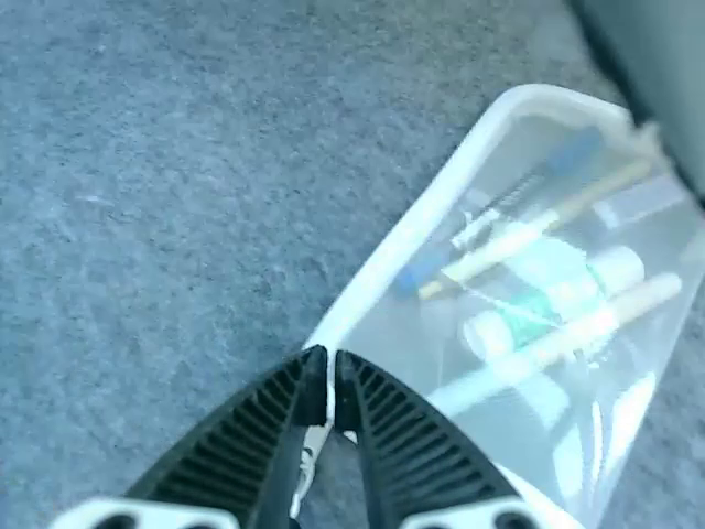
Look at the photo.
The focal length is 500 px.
Checking: how far is point (440,244) from point (366,235)? [m]
About 0.036 metres.
Checking: how far is point (293,305) from point (47,79)? [m]
About 0.209 metres.
Checking: how far is point (195,339) from point (472,205)? [m]
About 0.145 metres.
